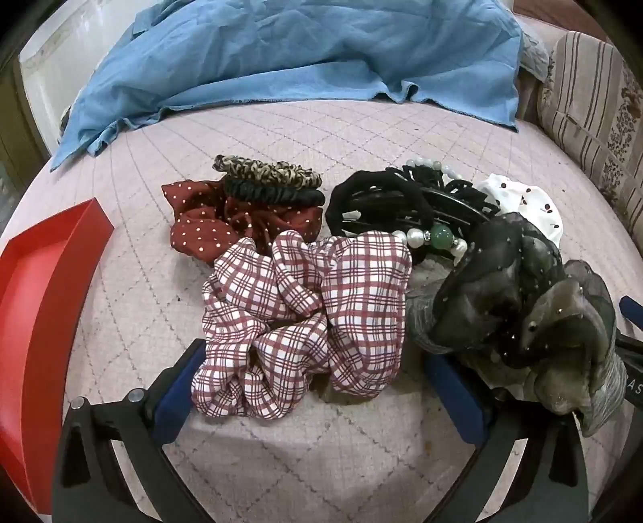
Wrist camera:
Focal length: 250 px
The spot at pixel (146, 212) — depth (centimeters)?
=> Depth: 16.2cm.
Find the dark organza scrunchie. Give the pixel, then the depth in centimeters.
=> (523, 302), 5.3cm
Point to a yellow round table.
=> This photo doesn't show any yellow round table.
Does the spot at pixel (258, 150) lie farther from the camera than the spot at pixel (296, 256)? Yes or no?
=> Yes.
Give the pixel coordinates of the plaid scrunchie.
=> (302, 322)
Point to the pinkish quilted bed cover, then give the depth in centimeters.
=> (132, 305), 11.6cm
